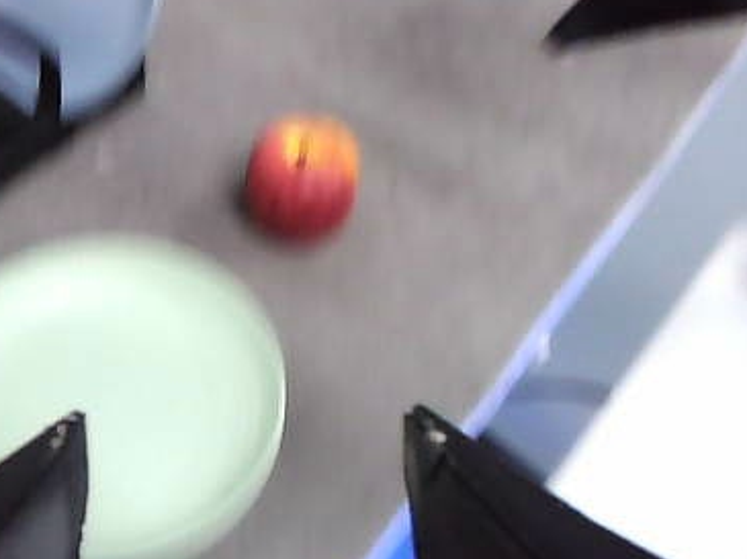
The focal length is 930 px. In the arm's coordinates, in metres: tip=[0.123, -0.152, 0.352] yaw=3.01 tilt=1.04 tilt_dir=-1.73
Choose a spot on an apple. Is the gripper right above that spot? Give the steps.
Apple: pixel (299, 177)
Going straight down, the gripper lands: below the picture
Gap right in the picture ≈ 0.041 m
Gap up in the picture ≈ 0.329 m
Picture right, in the arm's axes = (cos(yaw), sin(yaw)) = (cos(3.01), sin(3.01)) = (-0.991, 0.131)
Picture up, in the arm's axes = (-sin(yaw), cos(yaw)) = (-0.131, -0.991)
Move = gap right × picture right + gap up × picture up = 0.041 × (-0.991, 0.131) + 0.329 × (-0.131, -0.991) = (-0.084, -0.321) m
Target = tip + move = (0.123, -0.152) + (-0.084, -0.321) = (0.039, -0.473) m
Distance to move = √((-0.084)² + (-0.321)²) = 0.332 m
Lined up (within 0.02 m)? 0.332 ≥ 0.02, so no
